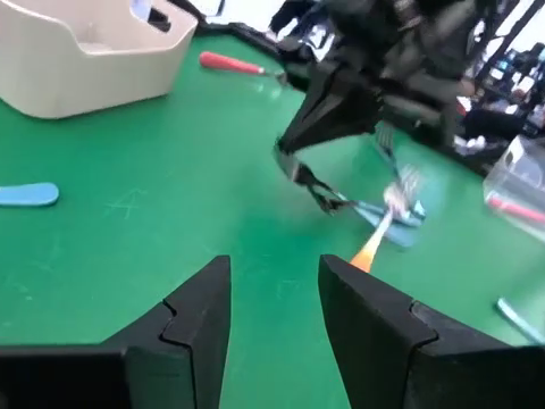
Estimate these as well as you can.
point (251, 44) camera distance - 0.710 meters
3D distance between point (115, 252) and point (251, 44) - 0.603 meters
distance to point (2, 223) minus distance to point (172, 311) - 0.125 meters
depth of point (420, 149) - 0.627 meters
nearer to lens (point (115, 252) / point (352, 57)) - Point (115, 252)
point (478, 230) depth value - 0.467 meters
